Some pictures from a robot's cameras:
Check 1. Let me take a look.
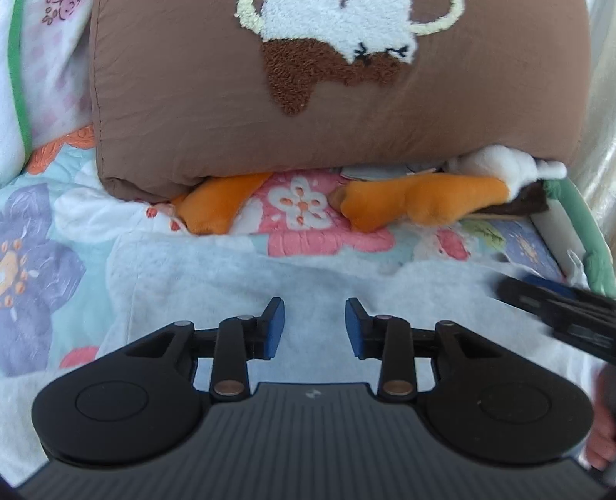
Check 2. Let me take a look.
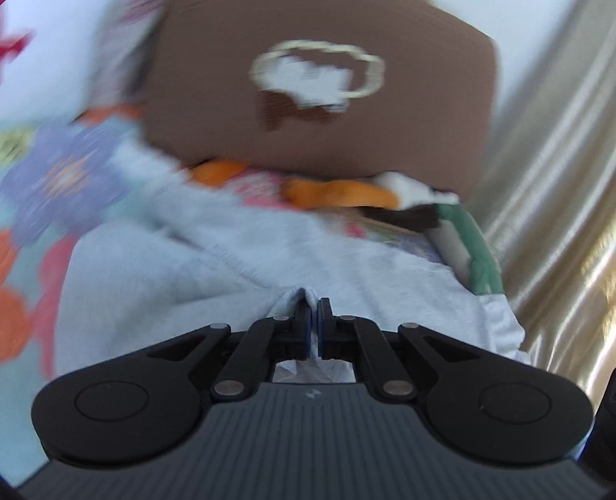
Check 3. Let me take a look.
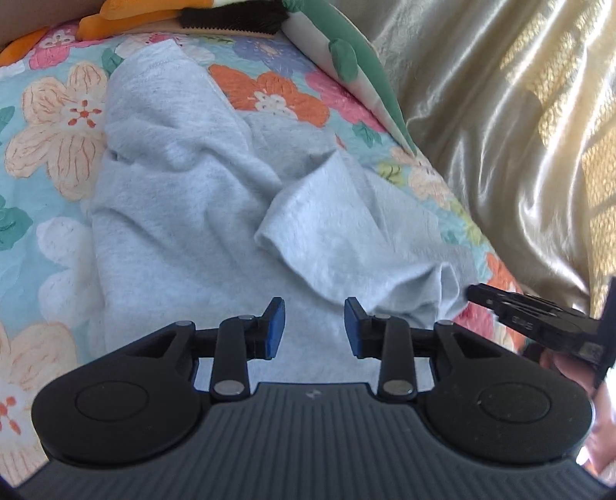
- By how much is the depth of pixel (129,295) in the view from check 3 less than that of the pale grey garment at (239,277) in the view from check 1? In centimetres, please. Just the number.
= 3.5
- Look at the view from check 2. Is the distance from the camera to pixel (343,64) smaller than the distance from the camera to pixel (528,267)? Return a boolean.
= true
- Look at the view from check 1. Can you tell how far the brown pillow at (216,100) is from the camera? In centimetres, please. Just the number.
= 14.8
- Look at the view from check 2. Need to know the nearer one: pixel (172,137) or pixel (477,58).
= pixel (172,137)
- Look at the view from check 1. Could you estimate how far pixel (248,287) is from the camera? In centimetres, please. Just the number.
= 17.6
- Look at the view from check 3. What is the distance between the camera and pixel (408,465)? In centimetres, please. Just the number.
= 3.8
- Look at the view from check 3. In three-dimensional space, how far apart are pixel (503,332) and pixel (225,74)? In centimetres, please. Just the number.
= 53.3
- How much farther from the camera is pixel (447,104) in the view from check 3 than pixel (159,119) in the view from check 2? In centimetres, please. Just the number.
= 35.9
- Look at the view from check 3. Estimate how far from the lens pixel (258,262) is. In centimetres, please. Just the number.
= 18.0
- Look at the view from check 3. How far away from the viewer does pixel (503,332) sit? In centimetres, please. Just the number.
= 35.0
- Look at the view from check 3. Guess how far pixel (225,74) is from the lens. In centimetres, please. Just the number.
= 30.8
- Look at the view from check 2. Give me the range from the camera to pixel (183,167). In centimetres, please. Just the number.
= 30.4
